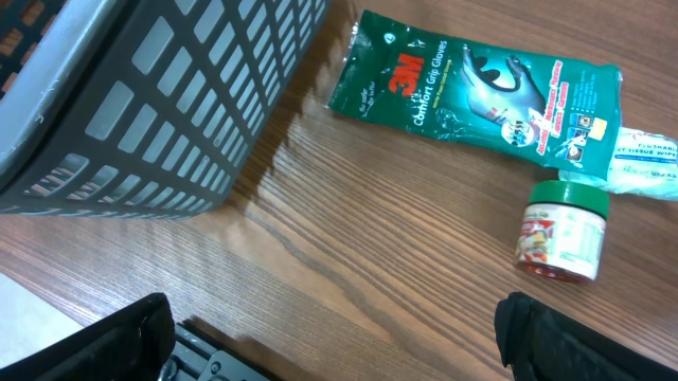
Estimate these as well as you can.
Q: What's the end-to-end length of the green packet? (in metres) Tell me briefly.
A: Around 0.295m, longest side.
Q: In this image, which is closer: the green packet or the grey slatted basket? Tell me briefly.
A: The grey slatted basket is in front.
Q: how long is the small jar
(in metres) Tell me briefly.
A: That's around 0.098m.
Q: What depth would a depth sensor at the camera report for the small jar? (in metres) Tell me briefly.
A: Depth: 0.308m.
